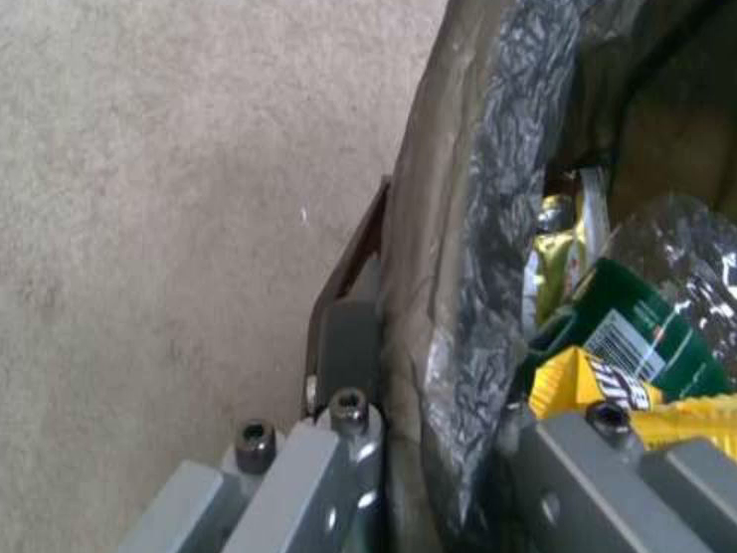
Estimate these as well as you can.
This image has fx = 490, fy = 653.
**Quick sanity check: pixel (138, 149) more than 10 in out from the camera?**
yep

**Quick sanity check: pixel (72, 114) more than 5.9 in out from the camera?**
yep

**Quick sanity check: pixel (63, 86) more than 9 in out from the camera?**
yep

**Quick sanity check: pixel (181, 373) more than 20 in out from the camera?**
nope

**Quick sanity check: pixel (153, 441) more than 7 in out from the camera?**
yep

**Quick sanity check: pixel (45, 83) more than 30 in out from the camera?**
nope

